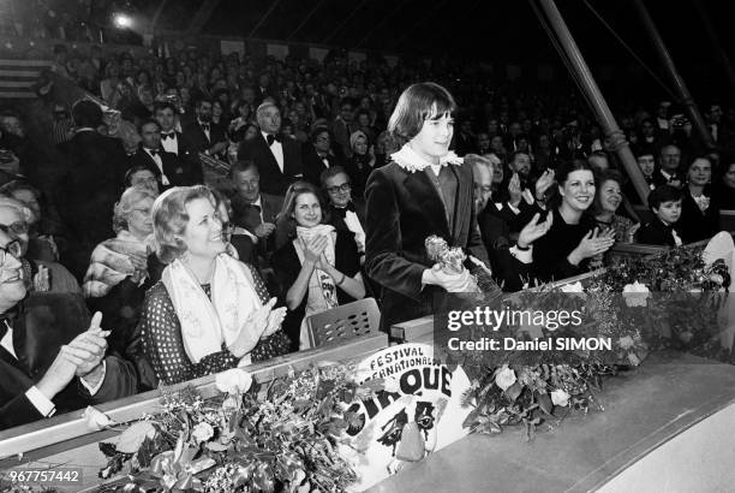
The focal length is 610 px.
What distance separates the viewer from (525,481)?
7.07 ft

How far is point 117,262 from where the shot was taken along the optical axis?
276 centimetres

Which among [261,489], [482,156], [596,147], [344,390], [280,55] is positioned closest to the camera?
[261,489]

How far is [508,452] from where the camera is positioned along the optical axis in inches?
92.2

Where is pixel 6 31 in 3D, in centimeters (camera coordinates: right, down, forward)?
(-151, -90, 253)

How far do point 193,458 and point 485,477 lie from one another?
1.03 m

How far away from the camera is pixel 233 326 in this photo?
3.09m

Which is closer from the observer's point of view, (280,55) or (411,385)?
(411,385)

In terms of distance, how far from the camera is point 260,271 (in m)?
3.25

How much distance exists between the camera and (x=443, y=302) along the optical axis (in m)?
3.52

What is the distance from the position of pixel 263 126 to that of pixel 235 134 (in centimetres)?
19

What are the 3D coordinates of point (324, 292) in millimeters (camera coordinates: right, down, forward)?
(-253, 275, 3598)

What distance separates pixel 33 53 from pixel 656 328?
10.5 feet

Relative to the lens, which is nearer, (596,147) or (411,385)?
(411,385)

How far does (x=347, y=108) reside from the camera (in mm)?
3629

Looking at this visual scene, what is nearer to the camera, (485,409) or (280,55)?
(485,409)

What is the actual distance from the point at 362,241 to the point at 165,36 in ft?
4.98

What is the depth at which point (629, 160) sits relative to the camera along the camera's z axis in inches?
210

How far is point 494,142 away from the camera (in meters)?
4.19

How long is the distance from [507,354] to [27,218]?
6.75 feet

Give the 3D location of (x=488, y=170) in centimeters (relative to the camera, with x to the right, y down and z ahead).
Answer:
(81, -51, 409)

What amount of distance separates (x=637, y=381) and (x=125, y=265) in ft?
8.17

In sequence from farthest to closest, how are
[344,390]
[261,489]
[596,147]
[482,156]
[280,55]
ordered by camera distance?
[596,147]
[482,156]
[280,55]
[344,390]
[261,489]
